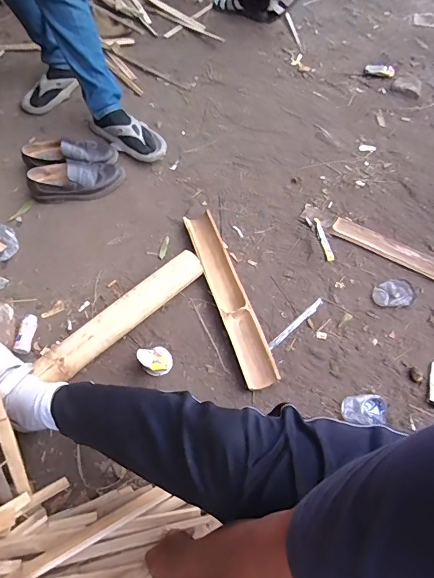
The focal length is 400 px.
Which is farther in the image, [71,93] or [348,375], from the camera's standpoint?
[71,93]

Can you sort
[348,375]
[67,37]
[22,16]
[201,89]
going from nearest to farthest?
[348,375] < [67,37] < [22,16] < [201,89]

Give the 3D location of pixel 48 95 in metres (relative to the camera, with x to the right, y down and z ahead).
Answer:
(-0.554, -0.637, 1.321)

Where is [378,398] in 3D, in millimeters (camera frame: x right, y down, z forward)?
(348, 235, 862)

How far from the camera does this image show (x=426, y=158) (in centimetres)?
128.4

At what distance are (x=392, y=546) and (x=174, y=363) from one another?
722 mm

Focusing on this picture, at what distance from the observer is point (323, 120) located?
4.496 ft

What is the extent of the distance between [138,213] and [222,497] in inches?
34.03

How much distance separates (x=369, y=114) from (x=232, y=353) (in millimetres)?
1016

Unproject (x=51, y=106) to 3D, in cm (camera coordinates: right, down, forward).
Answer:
(-55.3, -61.3, 134.5)

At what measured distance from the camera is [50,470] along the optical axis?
2.695ft

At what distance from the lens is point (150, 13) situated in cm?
164.3

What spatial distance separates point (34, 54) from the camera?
145.9 centimetres

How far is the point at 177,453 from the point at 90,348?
0.424 metres

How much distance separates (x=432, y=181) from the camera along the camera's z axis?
1.239 metres

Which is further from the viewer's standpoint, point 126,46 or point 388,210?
point 126,46

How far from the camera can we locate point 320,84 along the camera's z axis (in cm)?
149.0

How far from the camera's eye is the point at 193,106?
1.392 metres

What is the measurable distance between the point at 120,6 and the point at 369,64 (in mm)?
1017

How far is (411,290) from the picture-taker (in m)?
1.014

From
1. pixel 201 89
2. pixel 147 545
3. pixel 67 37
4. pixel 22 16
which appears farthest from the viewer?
pixel 201 89

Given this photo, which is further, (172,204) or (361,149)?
(361,149)

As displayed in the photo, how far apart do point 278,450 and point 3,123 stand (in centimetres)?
135.5
